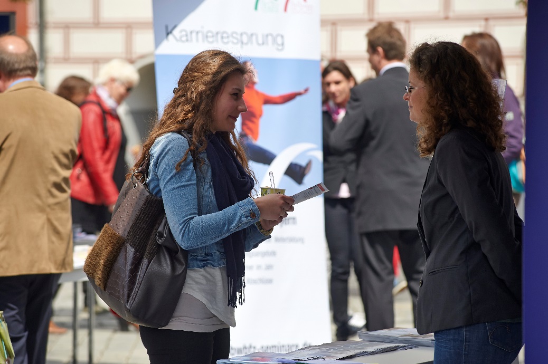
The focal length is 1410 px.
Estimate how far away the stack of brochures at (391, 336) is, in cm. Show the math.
Opposite edges: (359, 331), (434, 338)
True size ≈ 26.8 cm
Size in the image = √((434 - 359)² + (338 - 331)²) = 75 px
Depth = focal length × true size / size in the image = 1410 × 26.8 / 75 = 503.8 cm
